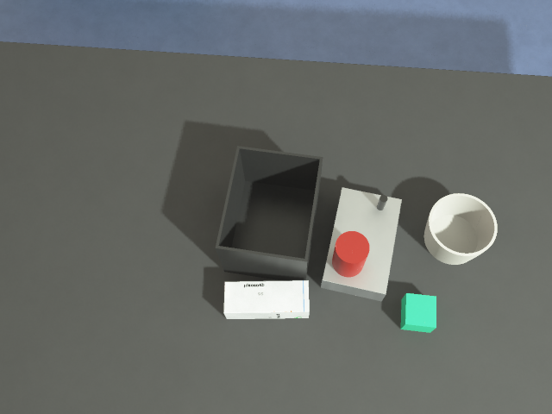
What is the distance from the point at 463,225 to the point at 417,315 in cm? around 15cm
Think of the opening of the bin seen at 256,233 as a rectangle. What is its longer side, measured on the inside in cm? around 12cm
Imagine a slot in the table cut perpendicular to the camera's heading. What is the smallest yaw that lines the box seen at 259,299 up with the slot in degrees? around 1 degree
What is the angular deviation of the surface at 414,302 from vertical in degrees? around 90 degrees
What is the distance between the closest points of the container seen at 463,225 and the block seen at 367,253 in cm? around 3cm
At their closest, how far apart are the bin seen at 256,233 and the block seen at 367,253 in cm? around 2cm
